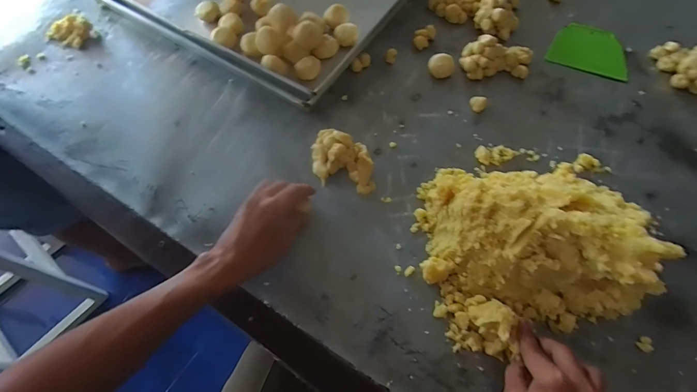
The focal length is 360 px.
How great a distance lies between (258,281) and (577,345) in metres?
0.381

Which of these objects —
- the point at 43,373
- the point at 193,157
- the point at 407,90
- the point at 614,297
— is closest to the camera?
the point at 43,373

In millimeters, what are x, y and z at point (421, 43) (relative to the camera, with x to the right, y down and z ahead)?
(124, -262, 615)

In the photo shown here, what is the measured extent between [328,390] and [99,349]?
0.728 feet

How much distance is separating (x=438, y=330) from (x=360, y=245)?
5.30 inches

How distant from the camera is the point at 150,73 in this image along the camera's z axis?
23.77 inches

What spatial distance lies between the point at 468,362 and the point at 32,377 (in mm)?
408

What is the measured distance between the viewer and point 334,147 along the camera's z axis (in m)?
0.500

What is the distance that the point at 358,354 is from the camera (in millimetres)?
402

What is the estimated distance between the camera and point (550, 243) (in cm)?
37.3

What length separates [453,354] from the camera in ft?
1.320

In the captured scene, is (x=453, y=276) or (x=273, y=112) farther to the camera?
(x=273, y=112)

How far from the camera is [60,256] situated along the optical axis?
1.182 meters

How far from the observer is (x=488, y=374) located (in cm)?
39.3

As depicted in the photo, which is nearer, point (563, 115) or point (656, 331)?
point (656, 331)

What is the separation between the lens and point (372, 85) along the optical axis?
585mm

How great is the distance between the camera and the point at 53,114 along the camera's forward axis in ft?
1.824

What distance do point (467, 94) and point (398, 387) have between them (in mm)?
432

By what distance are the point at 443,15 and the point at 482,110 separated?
21.5 centimetres

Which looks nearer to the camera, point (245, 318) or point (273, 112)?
point (245, 318)

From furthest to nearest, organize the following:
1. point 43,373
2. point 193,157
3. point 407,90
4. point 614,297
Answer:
point 407,90
point 193,157
point 614,297
point 43,373

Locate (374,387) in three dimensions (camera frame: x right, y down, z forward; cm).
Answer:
(2.7, 20.2, 37.9)

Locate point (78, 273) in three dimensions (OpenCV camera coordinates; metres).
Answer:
(-0.910, 0.261, 1.214)
